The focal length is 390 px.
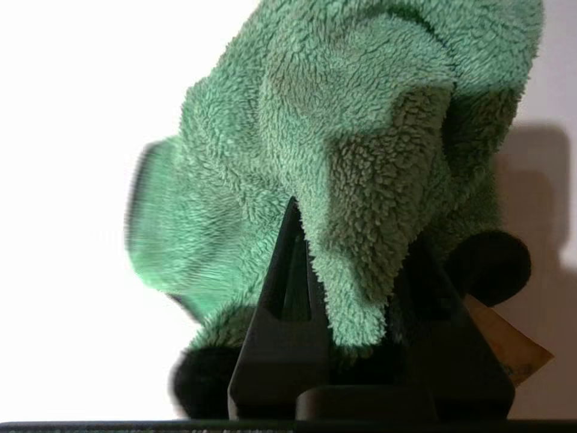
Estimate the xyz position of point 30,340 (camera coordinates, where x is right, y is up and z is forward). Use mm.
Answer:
(-107, -52, 168)

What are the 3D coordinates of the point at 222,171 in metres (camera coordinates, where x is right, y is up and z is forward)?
(-0.019, 0.014, 0.118)

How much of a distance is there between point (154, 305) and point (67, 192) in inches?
2.30

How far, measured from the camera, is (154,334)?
0.529 feet

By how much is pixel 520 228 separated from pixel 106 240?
0.167m

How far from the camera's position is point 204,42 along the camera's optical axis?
0.514ft

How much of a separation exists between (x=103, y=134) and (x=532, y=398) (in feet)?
0.680

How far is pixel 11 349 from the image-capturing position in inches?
6.64

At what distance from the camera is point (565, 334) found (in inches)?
5.64

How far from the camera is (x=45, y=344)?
0.547 ft

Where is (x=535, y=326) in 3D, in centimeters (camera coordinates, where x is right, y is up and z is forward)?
(9.9, -4.4, 14.7)

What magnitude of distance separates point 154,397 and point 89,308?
0.045m

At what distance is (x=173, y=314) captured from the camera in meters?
0.161

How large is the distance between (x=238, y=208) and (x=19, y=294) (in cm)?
11.1

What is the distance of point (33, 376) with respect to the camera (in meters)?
0.168

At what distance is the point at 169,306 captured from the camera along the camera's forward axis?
0.161 metres

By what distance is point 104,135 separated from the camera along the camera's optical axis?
163 mm

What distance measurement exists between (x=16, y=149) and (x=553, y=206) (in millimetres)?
220
